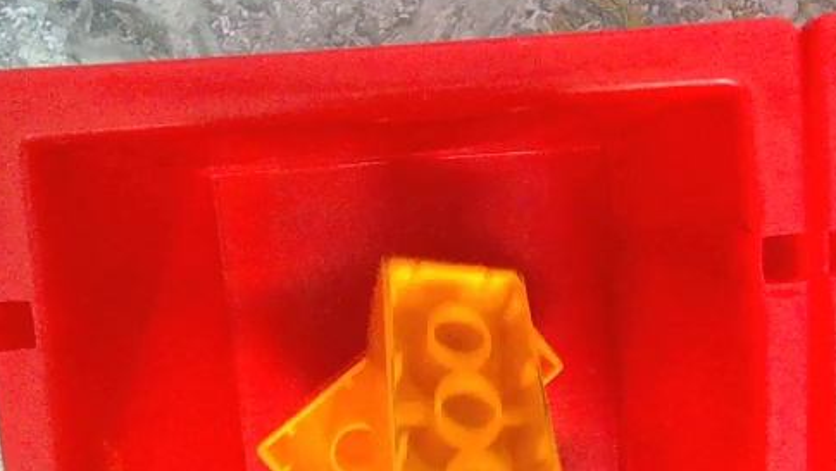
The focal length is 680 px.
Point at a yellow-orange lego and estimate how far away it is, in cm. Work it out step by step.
Location: (467, 468)
Edge pixels: (385, 430), (548, 418)
Apparent span = √((548 - 385)² + (430 - 418)²) = 163 px
Physical span ≈ 3.1 cm
Distance from the camera = focal length · physical span / apparent span = 680 · 3.1 / 163 = 12.9 cm
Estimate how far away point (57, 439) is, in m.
0.096
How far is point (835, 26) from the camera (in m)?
0.096
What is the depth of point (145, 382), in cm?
12.2
